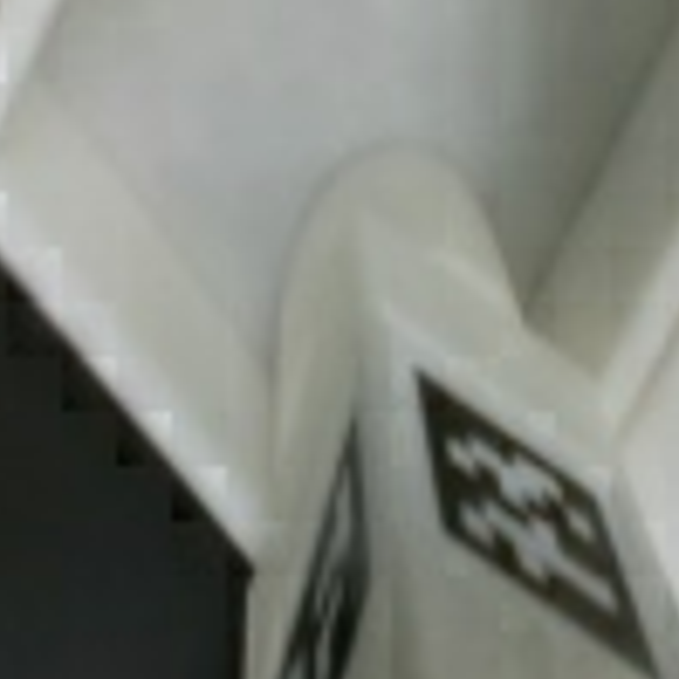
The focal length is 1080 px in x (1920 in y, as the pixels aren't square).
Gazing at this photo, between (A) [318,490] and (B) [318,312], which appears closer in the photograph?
(A) [318,490]

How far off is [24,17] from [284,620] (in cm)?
4.6

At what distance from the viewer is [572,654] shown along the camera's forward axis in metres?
0.081

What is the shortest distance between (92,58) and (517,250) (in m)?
0.060

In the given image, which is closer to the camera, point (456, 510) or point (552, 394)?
point (456, 510)

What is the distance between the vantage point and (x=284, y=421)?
134 mm

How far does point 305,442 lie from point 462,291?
0.020 m

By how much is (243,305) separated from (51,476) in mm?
31

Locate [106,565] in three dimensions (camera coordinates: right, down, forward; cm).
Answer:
(-3.4, 1.8, 16.0)

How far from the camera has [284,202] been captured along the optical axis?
0.150 meters

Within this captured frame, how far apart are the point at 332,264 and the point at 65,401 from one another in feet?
0.147

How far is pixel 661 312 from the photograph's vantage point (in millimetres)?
128

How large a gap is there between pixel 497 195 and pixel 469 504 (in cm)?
6.6

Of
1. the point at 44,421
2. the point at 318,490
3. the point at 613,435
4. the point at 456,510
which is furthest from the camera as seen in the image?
the point at 44,421

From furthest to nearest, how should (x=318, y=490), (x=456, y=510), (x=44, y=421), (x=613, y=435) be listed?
(x=44, y=421) > (x=613, y=435) > (x=318, y=490) > (x=456, y=510)

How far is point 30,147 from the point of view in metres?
0.131

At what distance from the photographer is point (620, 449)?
0.428ft

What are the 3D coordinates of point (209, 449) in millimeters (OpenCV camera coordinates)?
(-15, 7, 128)

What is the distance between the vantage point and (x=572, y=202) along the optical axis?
5.98 inches

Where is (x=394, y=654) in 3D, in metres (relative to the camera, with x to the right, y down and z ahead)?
(0.004, 0.012, 0.072)

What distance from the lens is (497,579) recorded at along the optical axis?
3.24 inches

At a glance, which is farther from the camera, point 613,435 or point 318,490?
point 613,435

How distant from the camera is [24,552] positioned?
0.159 metres
